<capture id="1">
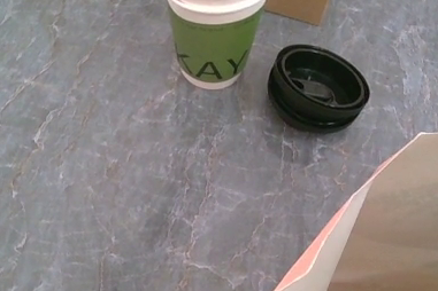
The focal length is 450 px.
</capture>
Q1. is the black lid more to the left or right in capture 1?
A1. Right.

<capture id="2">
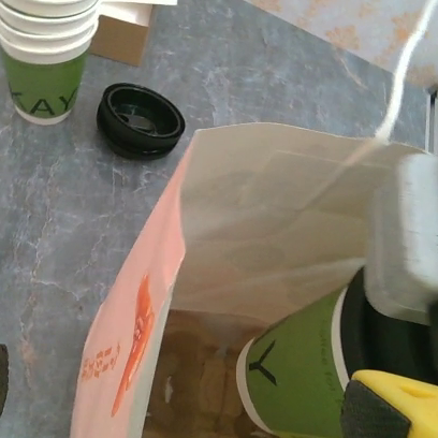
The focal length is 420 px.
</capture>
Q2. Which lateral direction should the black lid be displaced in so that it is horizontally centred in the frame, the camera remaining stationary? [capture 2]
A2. Right.

